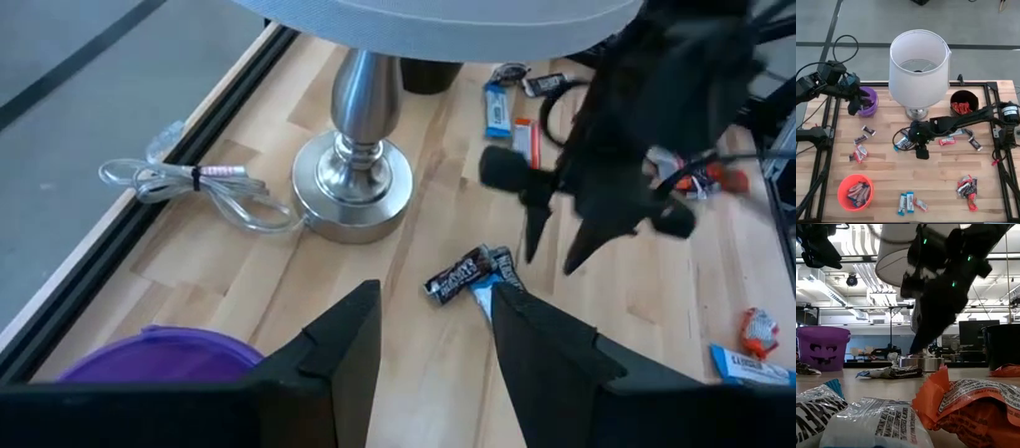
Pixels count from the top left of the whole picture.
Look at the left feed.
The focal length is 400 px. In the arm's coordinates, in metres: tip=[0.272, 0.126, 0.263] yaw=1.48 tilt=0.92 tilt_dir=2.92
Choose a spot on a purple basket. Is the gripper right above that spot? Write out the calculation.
Purple basket: at (156, 355)
Spot straight below the gripper: (358, 420)
Gap right in the picture: about -0.135 m
Gap up in the picture: about 0.022 m
Picture right, in the arm's axes = (cos(yaw), sin(yaw)) = (cos(1.48), sin(1.48)) = (0.091, 0.996)
Picture up, in the arm's axes = (-sin(yaw), cos(yaw)) = (-0.996, 0.091)
Move = gap right * picture right + gap up * picture up = -0.135 * (0.091, 0.996) + 0.022 * (-0.996, 0.091) = (-0.034, -0.132) m
Goal = tip + move = (0.272, 0.126) + (-0.034, -0.132) = (0.238, -0.006) m
Distance to move = sqrt((-0.034)^2 + (-0.132)^2) = 0.136 m
Lined up (within 0.02 m)? 0.136 >= 0.02, so no
